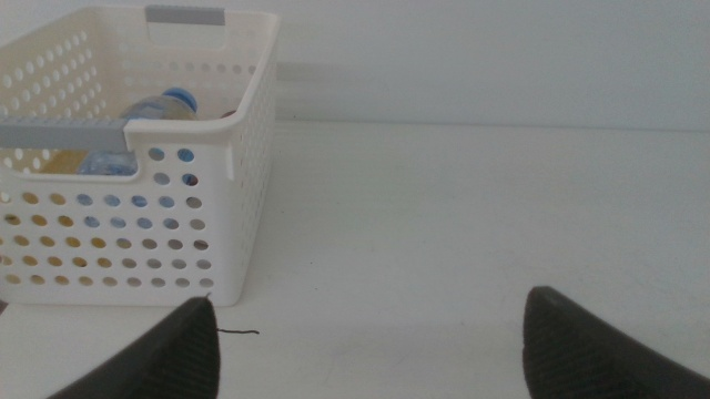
The estimated depth of the surface at (x=555, y=79) from the camera is 24.4 in.
The distance from the camera to the surface at (x=595, y=234) minus the distance to the surface at (x=487, y=296) comes out to 3.2 in.
Between the surface at (x=283, y=82) and the surface at (x=122, y=23), the nearer to the camera turns out to be the surface at (x=122, y=23).
The straight-line distance between the surface at (x=487, y=296) and the surface at (x=122, y=23) is 15.6 in.
Relative to the camera, the surface at (x=275, y=32) sits at a depth of 16.9 in.
The surface at (x=92, y=81) is at a depth of 18.2 in.
As the crow flies, the surface at (x=595, y=234) to the surface at (x=555, y=79) is 9.7 in.
